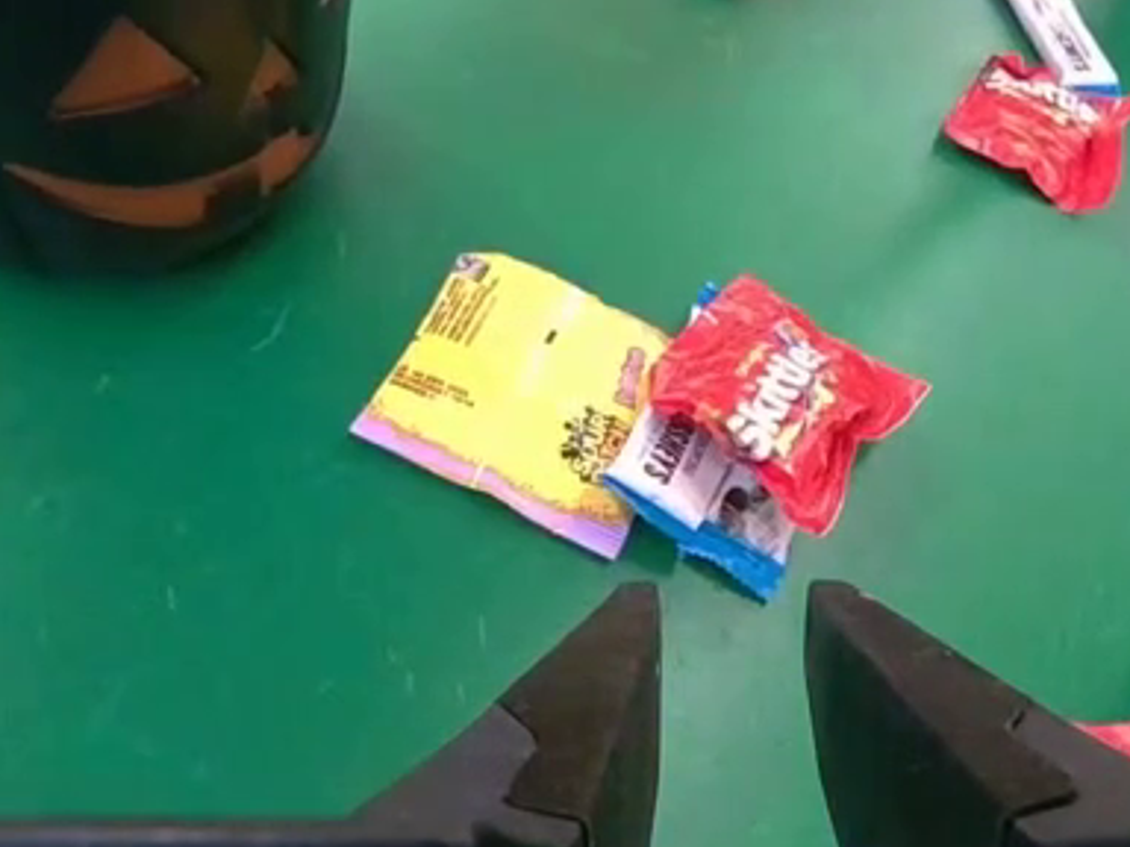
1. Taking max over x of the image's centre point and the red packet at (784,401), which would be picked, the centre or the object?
The object.
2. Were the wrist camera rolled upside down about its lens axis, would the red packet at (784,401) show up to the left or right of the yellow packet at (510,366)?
Left.
